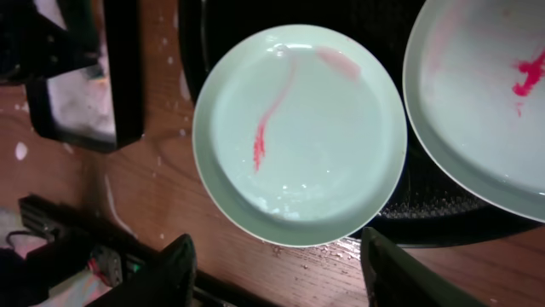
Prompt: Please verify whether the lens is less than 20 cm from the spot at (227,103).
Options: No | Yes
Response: No

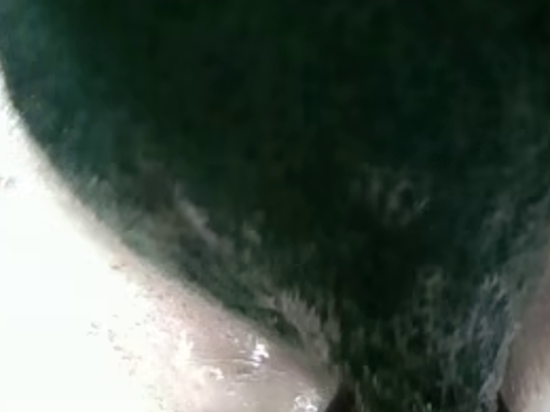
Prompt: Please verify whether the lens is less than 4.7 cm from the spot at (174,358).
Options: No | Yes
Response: No

